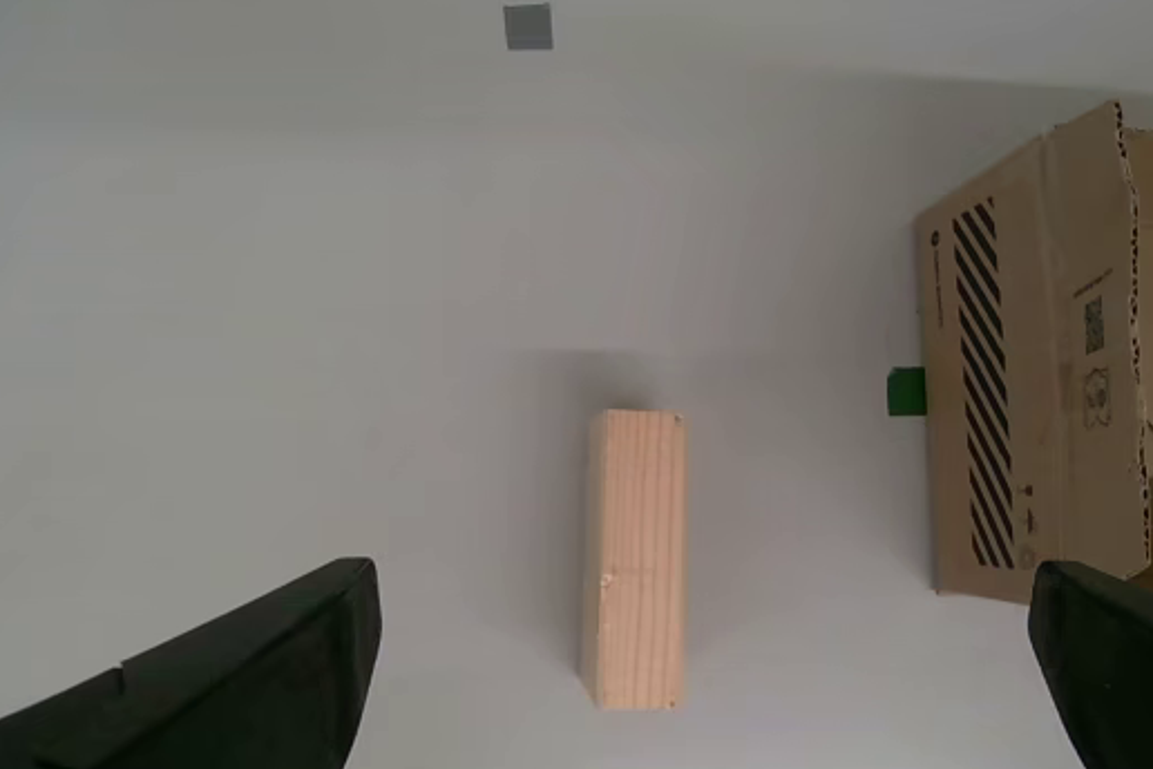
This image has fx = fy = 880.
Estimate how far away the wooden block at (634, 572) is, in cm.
36.4
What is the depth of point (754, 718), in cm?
43.1
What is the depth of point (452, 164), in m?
0.427
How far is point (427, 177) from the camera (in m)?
0.425
